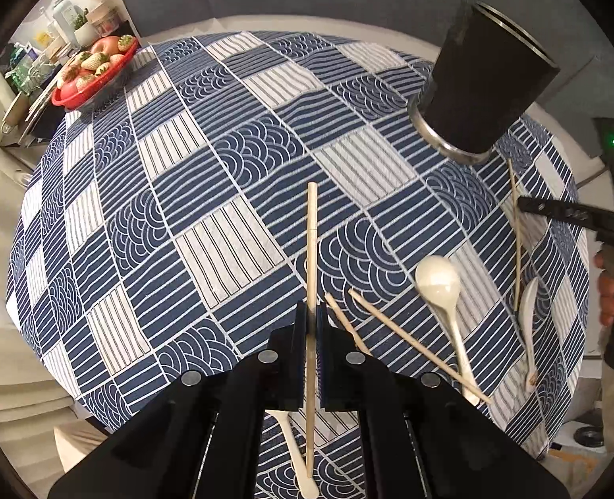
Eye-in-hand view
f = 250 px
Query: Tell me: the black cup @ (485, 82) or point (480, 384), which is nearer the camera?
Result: The black cup @ (485, 82)
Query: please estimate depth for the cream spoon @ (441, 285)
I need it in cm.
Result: 19.7 cm
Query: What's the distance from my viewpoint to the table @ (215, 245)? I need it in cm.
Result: 20.9 cm
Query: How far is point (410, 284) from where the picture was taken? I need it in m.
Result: 0.204 m
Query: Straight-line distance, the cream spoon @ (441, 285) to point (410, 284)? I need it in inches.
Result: 1.2 in
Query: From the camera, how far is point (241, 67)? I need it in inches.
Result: 10.5 in
